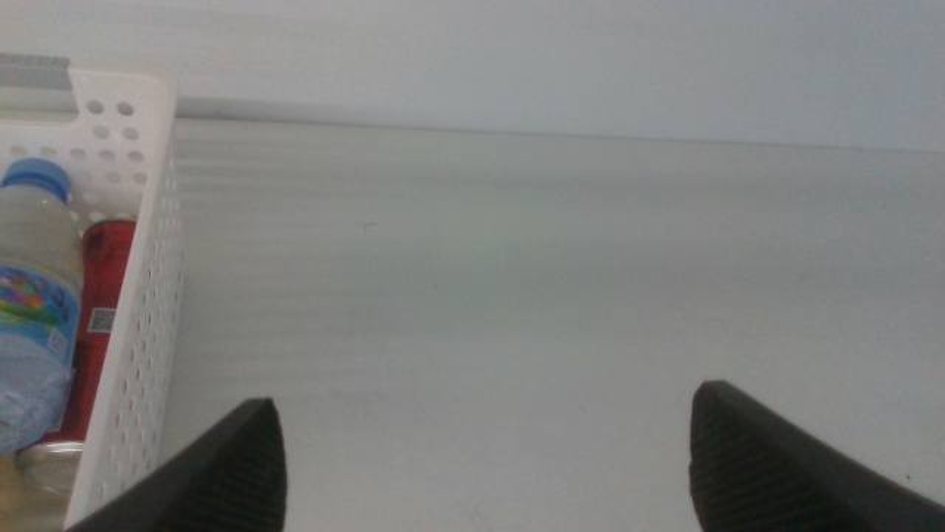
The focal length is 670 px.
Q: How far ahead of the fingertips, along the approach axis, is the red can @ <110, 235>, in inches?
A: 11.1 in
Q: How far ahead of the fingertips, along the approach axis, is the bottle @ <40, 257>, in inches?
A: 8.3 in
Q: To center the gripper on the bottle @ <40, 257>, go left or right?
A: left
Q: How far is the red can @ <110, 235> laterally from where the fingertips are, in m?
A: left by 0.220 m
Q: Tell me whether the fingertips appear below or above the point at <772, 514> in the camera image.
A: above
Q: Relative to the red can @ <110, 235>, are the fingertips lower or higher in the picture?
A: lower
